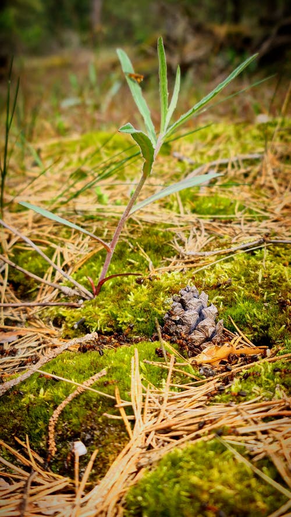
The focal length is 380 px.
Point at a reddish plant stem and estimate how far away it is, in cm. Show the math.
Position in the image: (119, 231)
Edge pixels: (96, 290), (144, 173)
Apparent span = sqrt((144 - 96)^2 + (290 - 173)^2) = 126 px
Real span: about 7.4 cm
Depth = focal length * real span / apparent span = 380 * 7.4 / 126 = 22.3 cm
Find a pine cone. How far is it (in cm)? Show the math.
Position in the image: (192, 321)
Edge pixels: (181, 289), (203, 349)
Apparent span = sqrt((203 - 181)^2 + (349 - 289)^2) = 64 px
Real span: about 3.5 cm
Depth = focal length * real span / apparent span = 380 * 3.5 / 64 = 20.8 cm
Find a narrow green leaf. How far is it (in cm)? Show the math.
Position in the image: (162, 82)
Edge pixels: (160, 37), (162, 132)
Apparent span = sqrt((162 - 160)^2 + (132 - 37)^2) = 95 px
Real span: about 5.3 cm
Depth = focal length * real span / apparent span = 380 * 5.3 / 95 = 21.2 cm
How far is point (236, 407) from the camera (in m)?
0.16
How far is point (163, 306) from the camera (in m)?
0.22
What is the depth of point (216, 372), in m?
0.19
